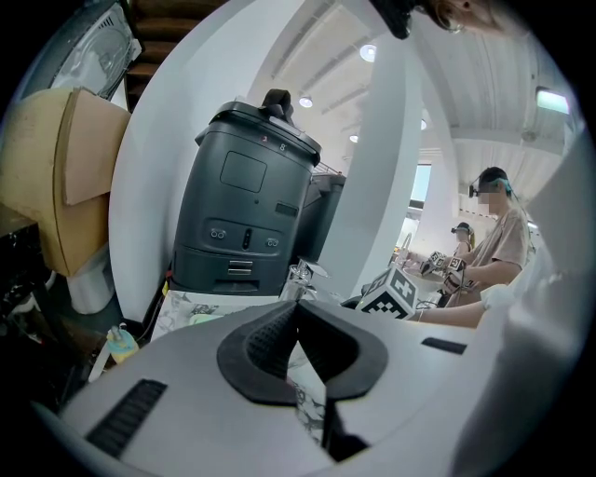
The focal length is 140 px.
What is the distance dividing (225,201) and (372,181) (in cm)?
56.0

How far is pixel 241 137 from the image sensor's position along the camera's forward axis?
434 mm

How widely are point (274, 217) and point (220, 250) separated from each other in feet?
0.84

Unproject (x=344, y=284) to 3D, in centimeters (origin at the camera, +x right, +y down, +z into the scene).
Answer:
(19.0, 19.7, 51.6)

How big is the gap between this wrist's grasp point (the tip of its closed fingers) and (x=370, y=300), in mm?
133

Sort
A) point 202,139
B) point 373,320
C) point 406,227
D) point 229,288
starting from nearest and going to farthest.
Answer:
point 373,320, point 202,139, point 229,288, point 406,227

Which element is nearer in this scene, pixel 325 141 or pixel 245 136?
pixel 245 136

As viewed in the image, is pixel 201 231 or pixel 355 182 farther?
pixel 355 182

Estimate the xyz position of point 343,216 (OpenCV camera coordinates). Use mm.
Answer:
(207, -78, 590)

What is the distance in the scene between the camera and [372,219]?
46.2 centimetres

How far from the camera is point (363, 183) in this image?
0.52m

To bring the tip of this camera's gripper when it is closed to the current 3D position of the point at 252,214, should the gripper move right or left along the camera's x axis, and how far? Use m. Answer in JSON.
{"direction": "left", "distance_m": 0.177}

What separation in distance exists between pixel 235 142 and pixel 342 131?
6.64m

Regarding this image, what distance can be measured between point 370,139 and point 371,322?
70.5 centimetres

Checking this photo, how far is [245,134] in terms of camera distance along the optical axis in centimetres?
43.7

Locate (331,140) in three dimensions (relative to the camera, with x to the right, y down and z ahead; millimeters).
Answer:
(1481, -3955, 5122)

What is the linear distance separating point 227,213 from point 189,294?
33.9cm

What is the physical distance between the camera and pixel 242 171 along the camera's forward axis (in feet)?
1.55

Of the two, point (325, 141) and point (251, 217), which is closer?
point (251, 217)

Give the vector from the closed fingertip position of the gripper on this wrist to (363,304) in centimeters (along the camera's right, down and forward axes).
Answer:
(9.6, 5.4, 7.9)

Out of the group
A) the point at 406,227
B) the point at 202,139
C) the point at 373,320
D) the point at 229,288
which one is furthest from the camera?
the point at 406,227

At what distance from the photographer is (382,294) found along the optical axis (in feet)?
0.56

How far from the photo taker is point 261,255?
1.980 ft

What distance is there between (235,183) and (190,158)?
1.765 feet

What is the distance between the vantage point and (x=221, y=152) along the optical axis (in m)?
0.42

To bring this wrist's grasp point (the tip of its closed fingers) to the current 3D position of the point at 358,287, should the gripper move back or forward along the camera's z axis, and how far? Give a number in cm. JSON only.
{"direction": "forward", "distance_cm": 37.4}

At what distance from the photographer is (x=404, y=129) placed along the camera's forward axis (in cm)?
37.8
